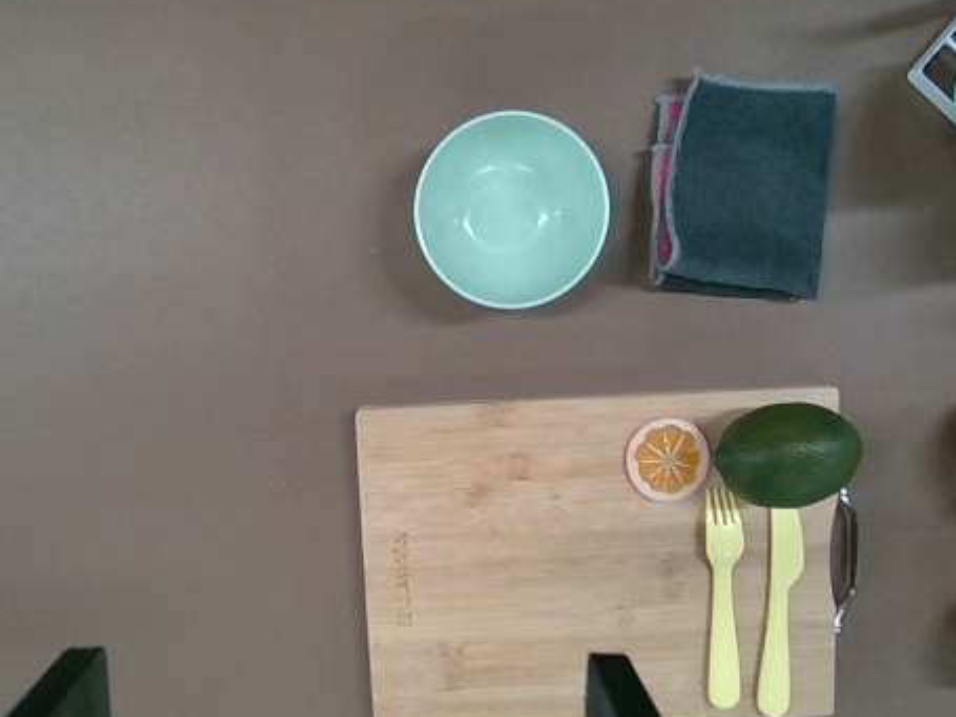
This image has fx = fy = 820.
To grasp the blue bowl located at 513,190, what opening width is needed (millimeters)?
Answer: About 120 mm across.
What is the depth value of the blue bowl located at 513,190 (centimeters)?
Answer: About 53.6 cm.
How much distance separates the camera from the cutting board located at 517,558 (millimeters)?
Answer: Looks like 565 mm.
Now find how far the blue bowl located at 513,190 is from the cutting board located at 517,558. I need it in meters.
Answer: approx 0.250 m
